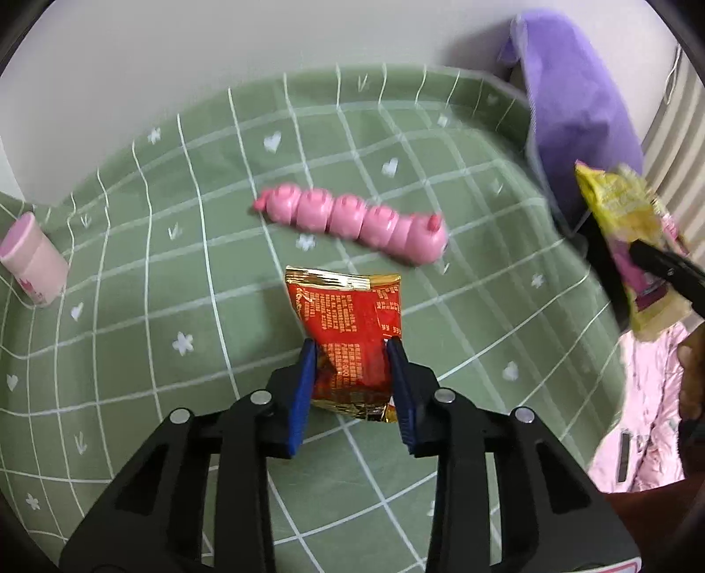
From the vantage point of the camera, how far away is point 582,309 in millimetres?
208

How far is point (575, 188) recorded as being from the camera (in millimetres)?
286

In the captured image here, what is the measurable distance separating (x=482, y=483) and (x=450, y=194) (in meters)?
0.229

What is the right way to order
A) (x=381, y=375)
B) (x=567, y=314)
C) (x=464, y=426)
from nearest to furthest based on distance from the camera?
(x=464, y=426)
(x=381, y=375)
(x=567, y=314)

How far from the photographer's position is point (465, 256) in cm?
21.8

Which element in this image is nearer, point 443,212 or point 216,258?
point 216,258

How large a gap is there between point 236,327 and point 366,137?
196 mm

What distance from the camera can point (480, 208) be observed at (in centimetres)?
22.4

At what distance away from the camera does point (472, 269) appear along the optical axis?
0.214 meters

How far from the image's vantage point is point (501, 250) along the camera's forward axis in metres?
0.220

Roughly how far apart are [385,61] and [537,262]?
25.3 centimetres

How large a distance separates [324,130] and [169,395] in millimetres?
233

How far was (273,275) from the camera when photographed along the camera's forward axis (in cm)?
17.5

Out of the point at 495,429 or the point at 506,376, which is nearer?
the point at 495,429

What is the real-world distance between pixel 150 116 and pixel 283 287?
202mm

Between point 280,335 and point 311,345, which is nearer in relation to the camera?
point 311,345

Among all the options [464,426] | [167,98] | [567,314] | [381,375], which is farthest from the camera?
[567,314]

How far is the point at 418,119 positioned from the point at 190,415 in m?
0.300

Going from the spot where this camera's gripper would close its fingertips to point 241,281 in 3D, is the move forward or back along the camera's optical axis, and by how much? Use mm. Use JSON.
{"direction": "forward", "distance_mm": 37}

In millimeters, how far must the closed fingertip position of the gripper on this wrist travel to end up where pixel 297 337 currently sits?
39

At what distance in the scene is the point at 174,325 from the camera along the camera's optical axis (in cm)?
14.1

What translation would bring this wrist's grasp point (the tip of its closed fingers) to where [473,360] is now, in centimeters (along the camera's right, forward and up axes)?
(8.2, 3.5, -1.7)

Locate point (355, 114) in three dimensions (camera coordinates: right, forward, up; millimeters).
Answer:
(4, 222, 159)

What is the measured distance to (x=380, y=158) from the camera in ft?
0.741

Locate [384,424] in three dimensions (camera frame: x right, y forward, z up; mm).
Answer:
(18, 133, -76)

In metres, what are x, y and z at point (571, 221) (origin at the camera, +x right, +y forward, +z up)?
(0.317, 0.290, 0.090)

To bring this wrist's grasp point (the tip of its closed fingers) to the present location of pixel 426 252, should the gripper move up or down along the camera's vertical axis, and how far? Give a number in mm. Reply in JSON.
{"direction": "up", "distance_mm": 56}
